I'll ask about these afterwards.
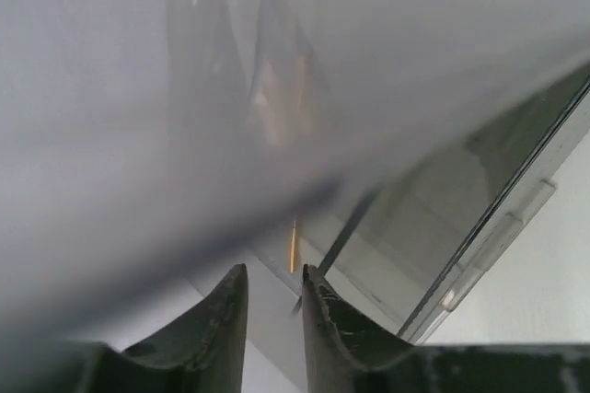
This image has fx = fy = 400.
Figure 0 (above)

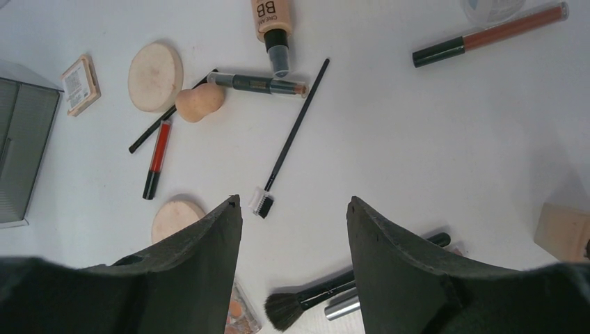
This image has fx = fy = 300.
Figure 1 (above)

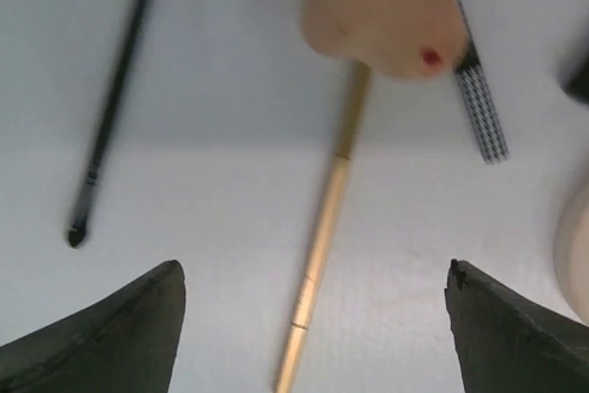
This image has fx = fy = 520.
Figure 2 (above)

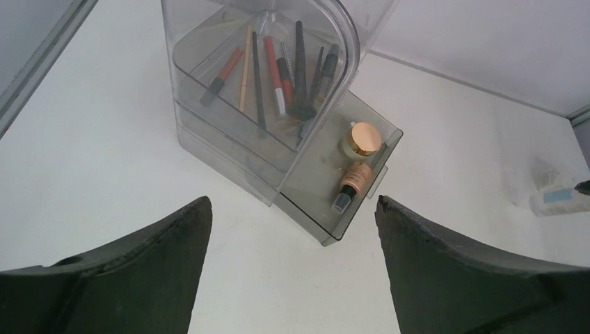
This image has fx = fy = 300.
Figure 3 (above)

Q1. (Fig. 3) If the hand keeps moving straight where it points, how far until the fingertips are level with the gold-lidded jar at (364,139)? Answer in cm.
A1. 26.2 centimeters

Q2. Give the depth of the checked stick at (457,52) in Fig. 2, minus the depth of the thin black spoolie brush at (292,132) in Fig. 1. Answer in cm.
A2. -14.5 centimeters

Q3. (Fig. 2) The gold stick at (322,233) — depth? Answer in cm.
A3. 20.7 centimeters

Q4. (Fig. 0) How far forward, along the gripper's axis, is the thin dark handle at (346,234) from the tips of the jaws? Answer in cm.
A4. 12.3 centimeters

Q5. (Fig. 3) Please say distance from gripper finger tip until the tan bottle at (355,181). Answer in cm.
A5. 32.4 centimeters

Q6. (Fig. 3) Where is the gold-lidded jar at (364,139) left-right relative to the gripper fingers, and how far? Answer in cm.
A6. right: 11.3 centimeters

